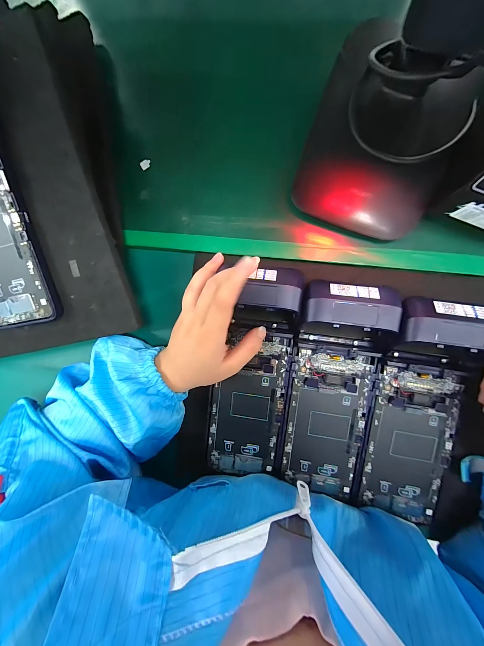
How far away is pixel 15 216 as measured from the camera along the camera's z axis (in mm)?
212

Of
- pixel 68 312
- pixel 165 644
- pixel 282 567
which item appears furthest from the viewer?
pixel 68 312

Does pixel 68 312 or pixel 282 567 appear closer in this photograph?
pixel 282 567

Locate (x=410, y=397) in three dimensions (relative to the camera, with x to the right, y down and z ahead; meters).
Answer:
(0.160, 0.071, 0.248)

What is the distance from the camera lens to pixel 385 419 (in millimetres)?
256

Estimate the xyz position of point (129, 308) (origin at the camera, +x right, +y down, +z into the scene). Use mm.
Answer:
(-101, -12, 229)

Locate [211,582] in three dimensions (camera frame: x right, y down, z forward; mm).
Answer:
(-18, 151, 147)

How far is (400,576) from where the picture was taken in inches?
7.19

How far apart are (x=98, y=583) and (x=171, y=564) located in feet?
0.127

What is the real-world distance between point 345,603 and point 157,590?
0.107 metres

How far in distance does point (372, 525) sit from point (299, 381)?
0.141 meters

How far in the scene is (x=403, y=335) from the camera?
22.0 cm

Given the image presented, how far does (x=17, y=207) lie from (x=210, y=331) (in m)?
0.194

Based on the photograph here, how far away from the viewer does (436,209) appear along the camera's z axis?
228 mm

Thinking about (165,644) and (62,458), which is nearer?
(165,644)

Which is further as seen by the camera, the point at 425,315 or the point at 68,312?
the point at 68,312

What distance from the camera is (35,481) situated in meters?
0.191

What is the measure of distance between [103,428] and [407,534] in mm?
282

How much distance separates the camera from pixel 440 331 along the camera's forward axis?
207 mm

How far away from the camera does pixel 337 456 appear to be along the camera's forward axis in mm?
266

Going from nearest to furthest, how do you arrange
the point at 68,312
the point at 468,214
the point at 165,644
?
1. the point at 165,644
2. the point at 468,214
3. the point at 68,312

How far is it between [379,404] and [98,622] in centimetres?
25.6

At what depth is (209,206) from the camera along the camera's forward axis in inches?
10.56
